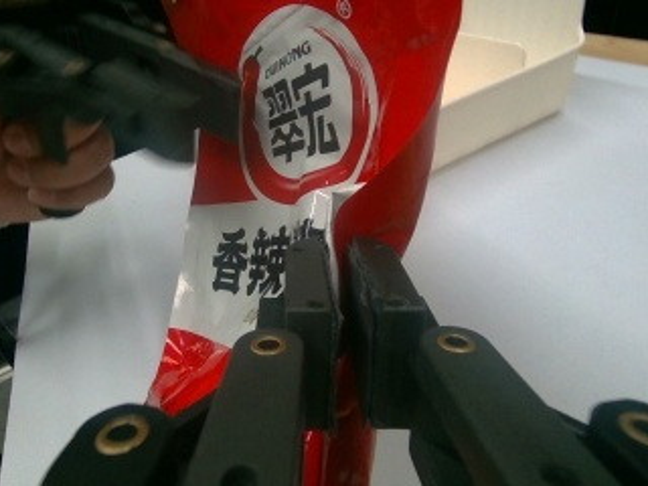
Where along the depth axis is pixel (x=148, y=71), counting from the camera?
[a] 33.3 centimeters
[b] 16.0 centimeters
b
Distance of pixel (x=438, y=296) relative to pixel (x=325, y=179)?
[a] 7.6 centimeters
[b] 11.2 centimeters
b
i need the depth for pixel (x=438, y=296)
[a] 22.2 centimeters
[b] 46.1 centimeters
a
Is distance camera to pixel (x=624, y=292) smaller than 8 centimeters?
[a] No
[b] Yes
a
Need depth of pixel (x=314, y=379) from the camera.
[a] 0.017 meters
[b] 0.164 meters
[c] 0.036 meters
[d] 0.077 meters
d
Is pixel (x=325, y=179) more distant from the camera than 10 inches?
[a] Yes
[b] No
b
